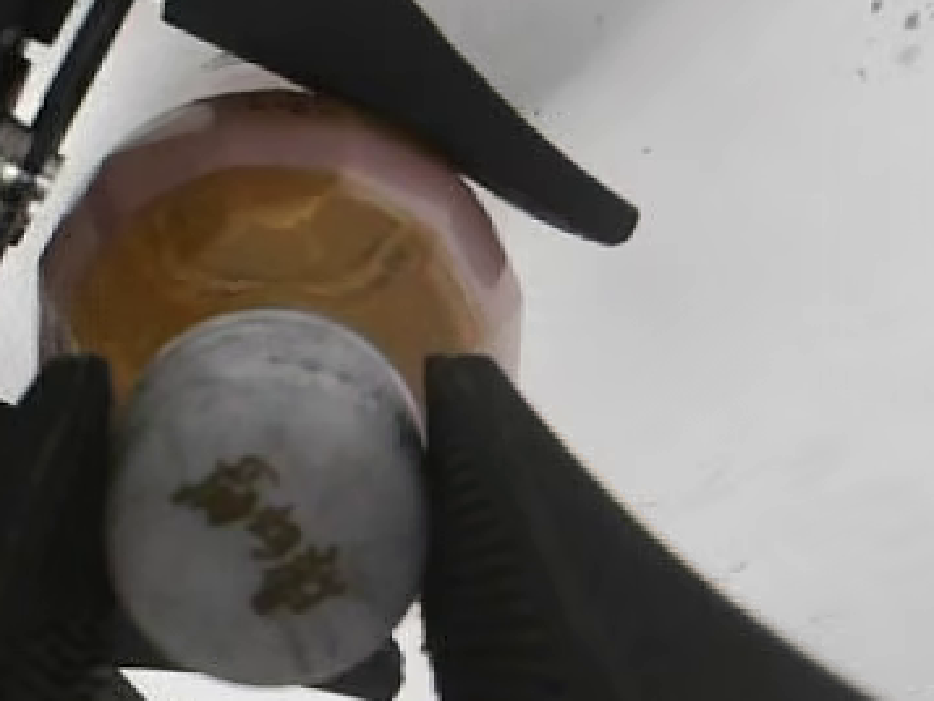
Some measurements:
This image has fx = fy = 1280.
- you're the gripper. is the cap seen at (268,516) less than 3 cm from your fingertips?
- Yes
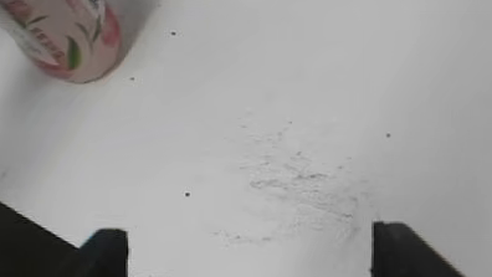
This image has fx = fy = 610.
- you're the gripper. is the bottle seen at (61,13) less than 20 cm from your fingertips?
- No
